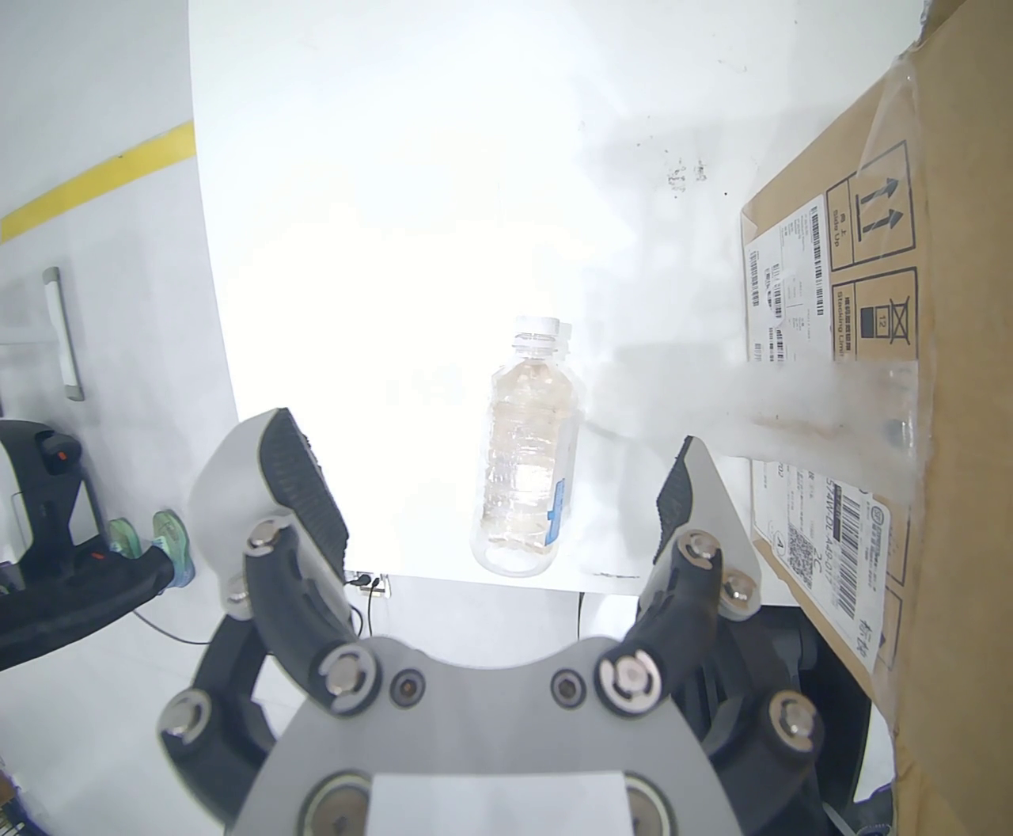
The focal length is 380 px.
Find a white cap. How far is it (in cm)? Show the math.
Location: (533, 332)
Opposite edges: (514, 333), (557, 337)
Apparent span = √((557 - 514)² + (337 - 333)²) = 43 px
Physical span ≈ 2.8 cm
Distance = focal length · physical span / apparent span = 380 · 2.8 / 43 = 24.7 cm
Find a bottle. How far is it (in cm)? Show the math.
Location: (533, 413)
Opposite edges: (514, 575), (546, 318)
Apparent span = √((546 - 514)² + (575 - 318)²) = 259 px
Physical span ≈ 18.1 cm
Distance = focal length · physical span / apparent span = 380 · 18.1 / 259 = 26.6 cm
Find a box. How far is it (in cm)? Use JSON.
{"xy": [888, 222], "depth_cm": 10.7}
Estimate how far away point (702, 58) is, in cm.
22.7
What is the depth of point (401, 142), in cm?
28.5
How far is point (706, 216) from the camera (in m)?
0.247
